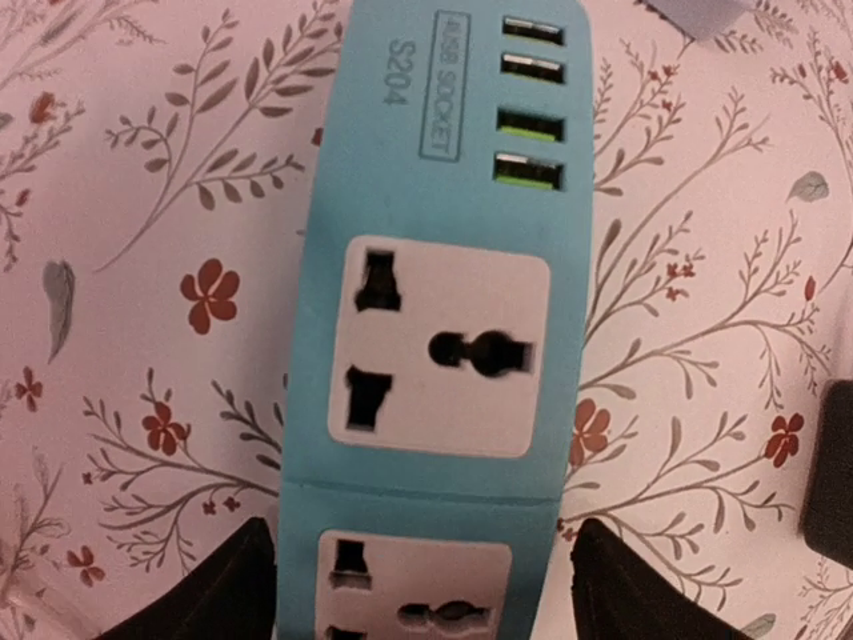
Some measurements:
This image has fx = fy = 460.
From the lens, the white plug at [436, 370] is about 7.2 cm away.
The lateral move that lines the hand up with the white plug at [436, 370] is 0.2 cm right.
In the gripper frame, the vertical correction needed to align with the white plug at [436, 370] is 4.8 cm up.
